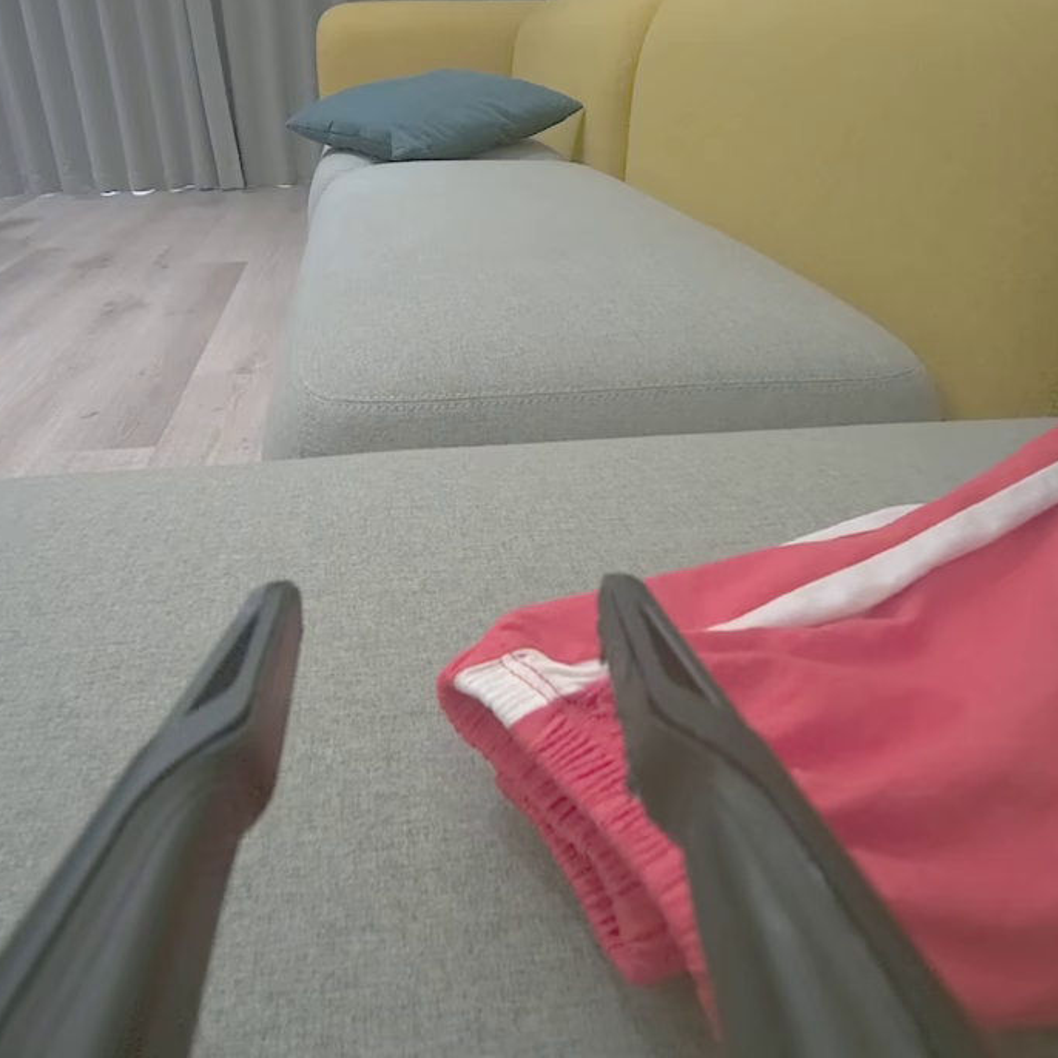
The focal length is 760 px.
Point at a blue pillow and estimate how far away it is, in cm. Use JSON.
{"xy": [431, 110], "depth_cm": 151.5}
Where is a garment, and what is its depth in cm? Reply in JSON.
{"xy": [1031, 750], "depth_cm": 14.7}
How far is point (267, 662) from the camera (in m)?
0.088
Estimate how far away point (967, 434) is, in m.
0.416
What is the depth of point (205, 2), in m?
3.010
